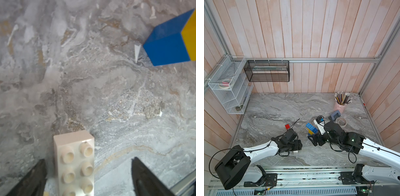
Does the camera see the tabletop at x=121, y=101 from a shorter distance than the white brick at x=75, y=162?
No

Is the point at x=6, y=60 nearer the camera than the point at x=121, y=91, or is it the reverse?
point at x=6, y=60

Checking: how far is the point at x=55, y=25 from my camera right now? In centimetres, please. Leave out the unit.
8.5

